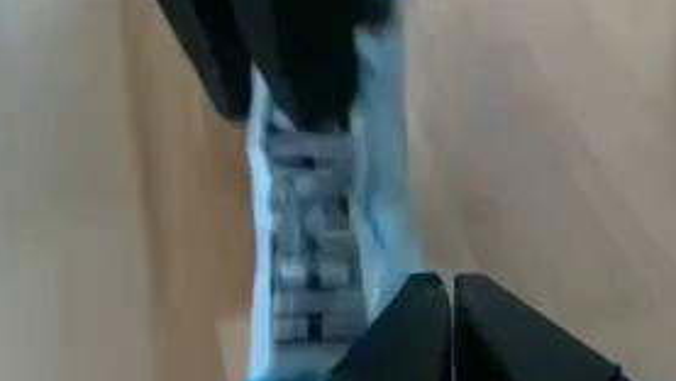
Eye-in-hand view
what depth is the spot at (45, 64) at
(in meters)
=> Its depth is about 0.188m.
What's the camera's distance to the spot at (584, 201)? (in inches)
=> It's 5.3in away.
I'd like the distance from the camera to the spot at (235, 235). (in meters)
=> About 0.144m from the camera.
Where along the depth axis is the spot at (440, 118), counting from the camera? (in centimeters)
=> Around 15.4cm.
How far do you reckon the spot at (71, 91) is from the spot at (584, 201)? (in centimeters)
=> About 11.4cm.
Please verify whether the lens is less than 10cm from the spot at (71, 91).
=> No.
